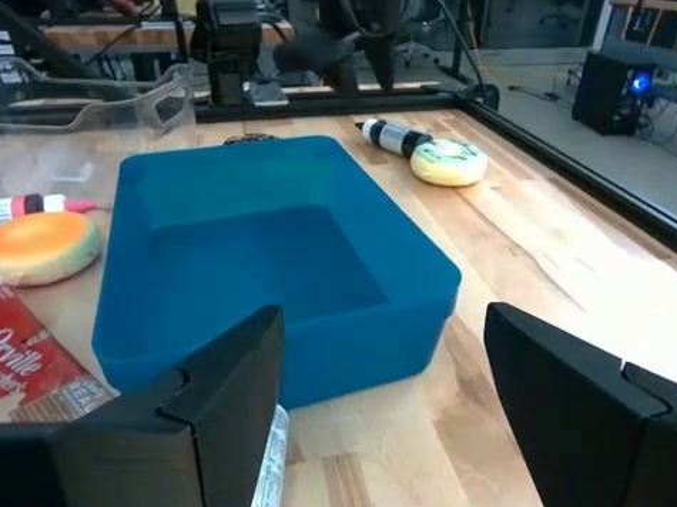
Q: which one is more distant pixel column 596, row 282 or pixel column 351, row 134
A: Pixel column 351, row 134
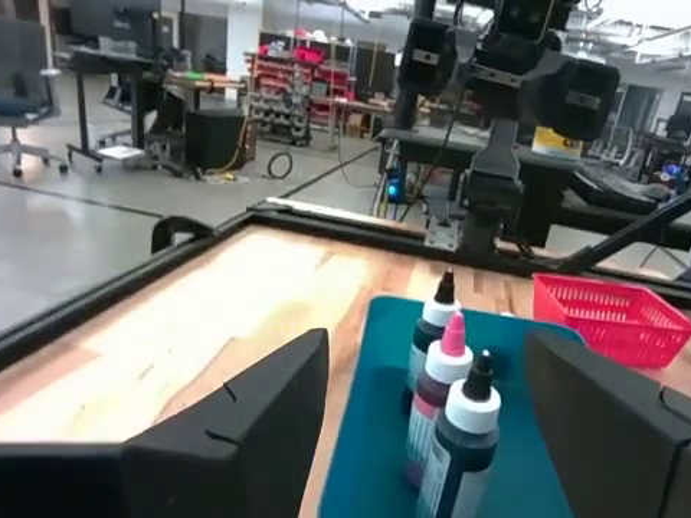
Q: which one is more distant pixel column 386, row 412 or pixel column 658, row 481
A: Pixel column 386, row 412
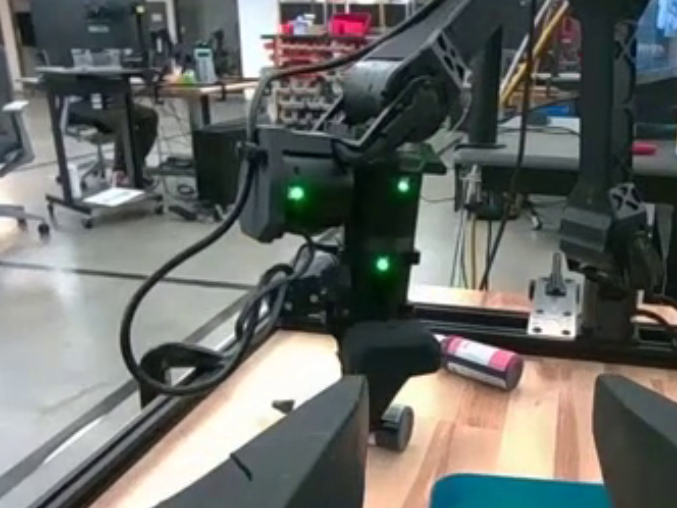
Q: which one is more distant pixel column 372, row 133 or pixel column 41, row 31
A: Pixel column 41, row 31
